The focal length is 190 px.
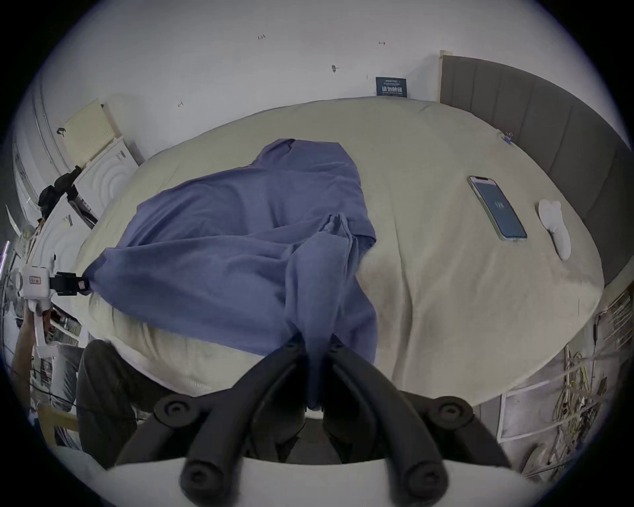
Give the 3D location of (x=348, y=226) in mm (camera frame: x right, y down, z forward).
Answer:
(37, -33, 217)

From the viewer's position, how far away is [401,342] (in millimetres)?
150

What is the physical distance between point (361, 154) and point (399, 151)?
0.082m

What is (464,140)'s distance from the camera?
0.328 meters

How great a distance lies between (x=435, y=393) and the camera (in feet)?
0.382

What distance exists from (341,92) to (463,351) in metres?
1.174

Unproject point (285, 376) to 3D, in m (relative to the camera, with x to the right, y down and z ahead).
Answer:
(-0.014, 0.052, 0.069)

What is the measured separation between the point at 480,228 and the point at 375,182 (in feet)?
0.582

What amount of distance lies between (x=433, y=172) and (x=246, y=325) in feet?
1.208

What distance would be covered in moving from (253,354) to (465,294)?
0.233m

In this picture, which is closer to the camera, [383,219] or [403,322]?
[403,322]

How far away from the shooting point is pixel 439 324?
0.151 meters

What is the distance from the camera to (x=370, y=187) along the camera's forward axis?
0.889 feet

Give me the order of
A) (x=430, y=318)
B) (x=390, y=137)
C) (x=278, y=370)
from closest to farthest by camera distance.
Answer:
(x=278, y=370) < (x=430, y=318) < (x=390, y=137)

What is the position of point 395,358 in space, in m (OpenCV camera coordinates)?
(0.071, 0.095, 0.144)

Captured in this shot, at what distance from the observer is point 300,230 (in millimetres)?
213

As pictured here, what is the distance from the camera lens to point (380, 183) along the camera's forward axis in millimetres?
273

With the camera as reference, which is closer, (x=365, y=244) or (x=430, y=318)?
(x=430, y=318)

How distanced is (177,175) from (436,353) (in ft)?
2.431

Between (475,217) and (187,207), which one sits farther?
(187,207)

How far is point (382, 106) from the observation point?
1.834ft

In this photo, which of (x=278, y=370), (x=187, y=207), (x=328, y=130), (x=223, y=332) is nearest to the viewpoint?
(x=278, y=370)

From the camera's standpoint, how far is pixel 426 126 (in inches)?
15.55
